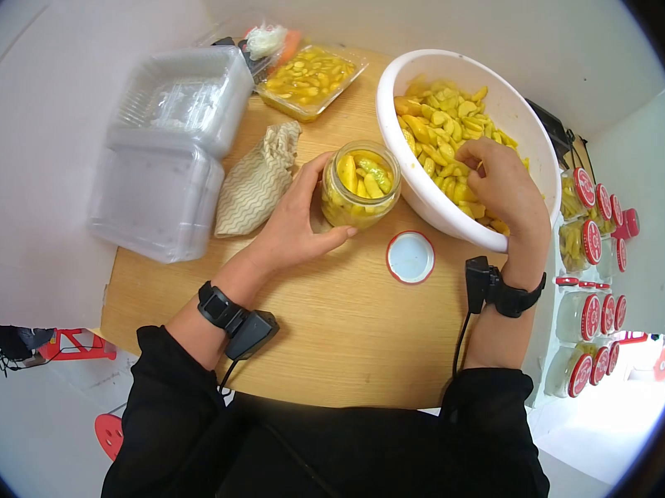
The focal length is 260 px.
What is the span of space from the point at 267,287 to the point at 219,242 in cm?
8.9

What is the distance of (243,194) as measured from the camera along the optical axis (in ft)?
1.009

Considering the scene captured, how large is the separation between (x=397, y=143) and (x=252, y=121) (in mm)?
246

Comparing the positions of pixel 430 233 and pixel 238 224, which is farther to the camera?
pixel 430 233

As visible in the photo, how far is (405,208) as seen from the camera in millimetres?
352

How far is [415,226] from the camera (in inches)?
13.91

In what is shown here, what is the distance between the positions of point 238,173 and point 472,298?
344mm

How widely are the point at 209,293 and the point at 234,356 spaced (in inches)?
3.07

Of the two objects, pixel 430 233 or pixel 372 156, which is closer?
pixel 372 156

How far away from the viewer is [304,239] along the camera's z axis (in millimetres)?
269

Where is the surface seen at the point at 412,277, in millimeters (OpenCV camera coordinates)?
(111, 39, 340)

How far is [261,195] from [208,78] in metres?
0.191

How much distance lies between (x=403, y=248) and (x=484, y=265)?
11.6cm

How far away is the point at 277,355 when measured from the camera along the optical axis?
1.014 feet

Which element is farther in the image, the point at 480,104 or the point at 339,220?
the point at 480,104

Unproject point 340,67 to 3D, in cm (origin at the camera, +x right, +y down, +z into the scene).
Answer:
(2.1, -30.4, 35.0)

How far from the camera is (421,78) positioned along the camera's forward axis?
12.33 inches

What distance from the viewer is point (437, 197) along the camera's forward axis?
231 mm

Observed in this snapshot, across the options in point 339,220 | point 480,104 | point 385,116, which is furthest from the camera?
point 480,104

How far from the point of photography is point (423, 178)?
9.11 inches

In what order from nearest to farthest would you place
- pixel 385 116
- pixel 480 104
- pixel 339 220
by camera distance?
pixel 385 116 < pixel 339 220 < pixel 480 104

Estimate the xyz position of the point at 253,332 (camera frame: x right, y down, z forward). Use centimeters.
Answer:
(-8.4, 9.3, 26.0)

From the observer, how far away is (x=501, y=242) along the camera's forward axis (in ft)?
0.763
